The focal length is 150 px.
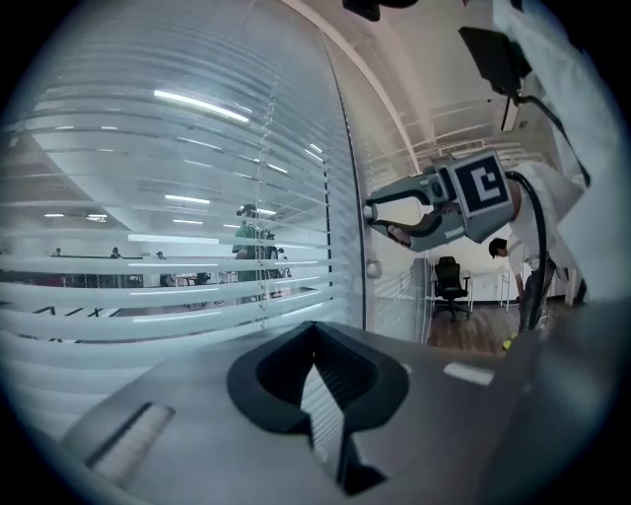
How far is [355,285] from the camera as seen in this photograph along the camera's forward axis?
216 mm

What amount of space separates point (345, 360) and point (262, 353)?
0.144ft

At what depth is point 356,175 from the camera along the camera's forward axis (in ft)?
0.805

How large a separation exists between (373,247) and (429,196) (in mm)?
126

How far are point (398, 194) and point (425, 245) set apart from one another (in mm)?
82

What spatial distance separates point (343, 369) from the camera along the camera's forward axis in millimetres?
71

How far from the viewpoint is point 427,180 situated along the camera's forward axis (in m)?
0.157

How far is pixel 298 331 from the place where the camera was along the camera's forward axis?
0.089 meters

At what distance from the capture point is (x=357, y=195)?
241 mm

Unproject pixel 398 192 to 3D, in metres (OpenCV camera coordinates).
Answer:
(0.115, -0.082, 0.182)

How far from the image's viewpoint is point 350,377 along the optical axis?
0.215ft

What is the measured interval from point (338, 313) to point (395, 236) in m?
0.125

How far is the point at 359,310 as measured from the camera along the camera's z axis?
0.720 ft

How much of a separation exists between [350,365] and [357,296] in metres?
0.159

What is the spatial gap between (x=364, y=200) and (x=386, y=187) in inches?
2.13

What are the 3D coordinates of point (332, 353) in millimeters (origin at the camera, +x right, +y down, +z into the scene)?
(11, 62, 79)

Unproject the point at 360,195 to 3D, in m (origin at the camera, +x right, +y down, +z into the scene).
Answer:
(0.078, -0.096, 0.241)

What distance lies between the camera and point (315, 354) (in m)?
0.097
